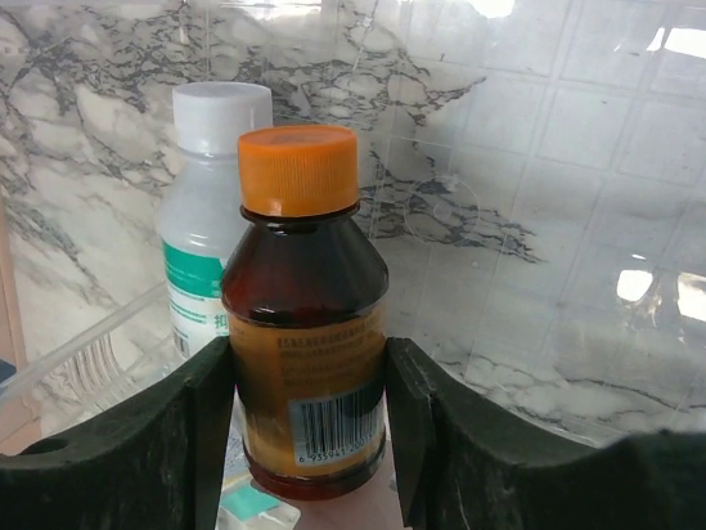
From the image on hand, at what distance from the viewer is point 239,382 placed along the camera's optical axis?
13.3cm

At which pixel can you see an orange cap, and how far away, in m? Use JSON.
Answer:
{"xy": [298, 174], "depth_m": 0.107}

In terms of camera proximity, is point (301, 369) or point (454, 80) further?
point (454, 80)

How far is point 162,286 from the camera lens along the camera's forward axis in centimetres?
22.7

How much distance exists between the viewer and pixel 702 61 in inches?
5.06

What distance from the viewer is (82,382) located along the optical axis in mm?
285

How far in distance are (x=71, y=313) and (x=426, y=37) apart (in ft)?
0.734

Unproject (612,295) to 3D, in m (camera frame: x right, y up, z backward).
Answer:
(0.081, -0.010, -0.160)

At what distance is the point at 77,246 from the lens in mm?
237

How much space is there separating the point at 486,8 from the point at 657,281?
93 mm

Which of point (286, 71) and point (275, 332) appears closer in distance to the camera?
point (275, 332)

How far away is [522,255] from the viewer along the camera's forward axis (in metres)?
0.164

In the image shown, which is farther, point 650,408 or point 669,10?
point 650,408

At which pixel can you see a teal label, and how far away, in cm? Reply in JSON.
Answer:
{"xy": [192, 273], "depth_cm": 15.3}

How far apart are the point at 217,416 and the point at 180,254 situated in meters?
0.057

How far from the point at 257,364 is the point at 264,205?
40 millimetres

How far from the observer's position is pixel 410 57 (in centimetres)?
15.1

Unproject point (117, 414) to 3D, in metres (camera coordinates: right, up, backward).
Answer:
(-0.041, -0.026, -0.086)

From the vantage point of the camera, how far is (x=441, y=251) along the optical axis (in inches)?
6.82
